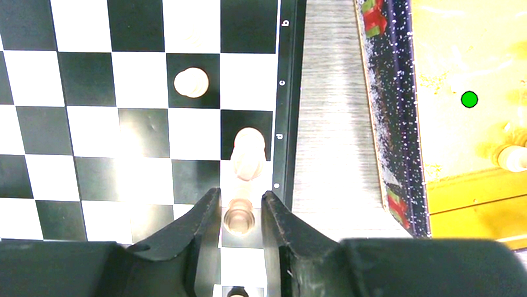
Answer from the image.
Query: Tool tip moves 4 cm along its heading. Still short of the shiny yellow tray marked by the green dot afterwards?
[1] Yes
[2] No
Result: [1] Yes
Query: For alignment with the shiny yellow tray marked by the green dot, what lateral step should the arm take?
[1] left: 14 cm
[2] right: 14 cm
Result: [2] right: 14 cm
